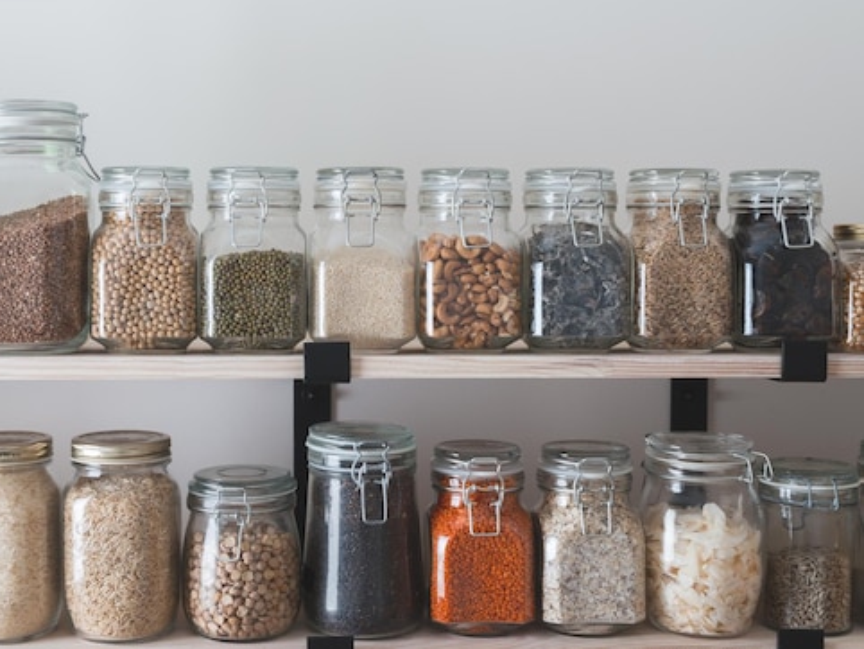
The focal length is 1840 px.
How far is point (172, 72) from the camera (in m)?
1.799
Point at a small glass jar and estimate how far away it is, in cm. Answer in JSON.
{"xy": [18, 230], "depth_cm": 153.8}
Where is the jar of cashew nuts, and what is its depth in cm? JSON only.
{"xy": [468, 260], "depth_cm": 157.1}
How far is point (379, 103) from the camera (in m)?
1.814
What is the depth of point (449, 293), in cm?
157.2
